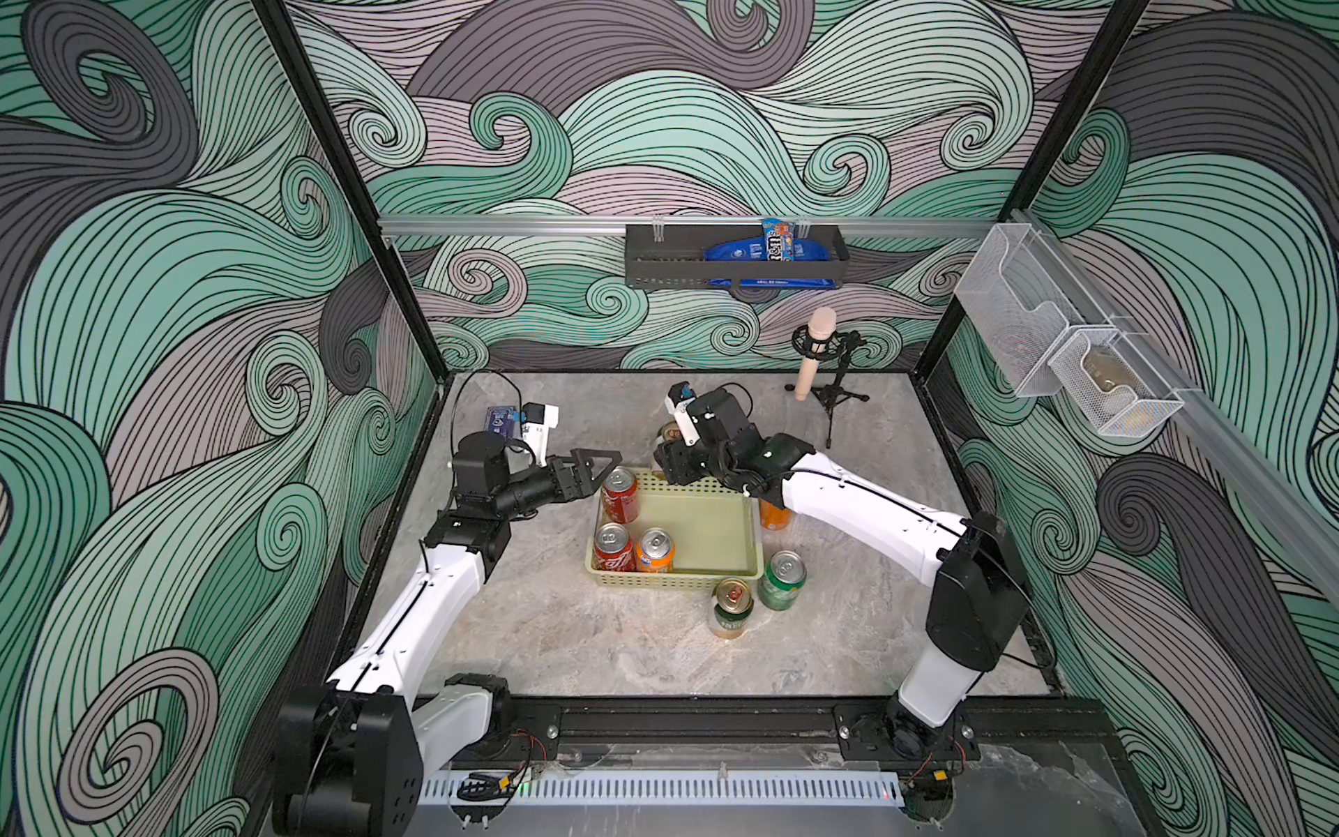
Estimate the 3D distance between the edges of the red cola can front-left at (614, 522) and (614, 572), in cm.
8.2
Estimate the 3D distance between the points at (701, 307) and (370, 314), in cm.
67.7
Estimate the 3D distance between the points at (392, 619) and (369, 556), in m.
0.588
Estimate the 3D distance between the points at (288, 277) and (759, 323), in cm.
90.0
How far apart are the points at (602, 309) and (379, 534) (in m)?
0.657
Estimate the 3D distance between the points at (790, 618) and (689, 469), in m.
0.335
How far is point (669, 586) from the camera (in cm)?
87.0
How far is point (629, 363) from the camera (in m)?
1.262
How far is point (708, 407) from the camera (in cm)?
62.9
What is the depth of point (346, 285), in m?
0.914
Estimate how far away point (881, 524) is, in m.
0.507
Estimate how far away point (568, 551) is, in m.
0.940
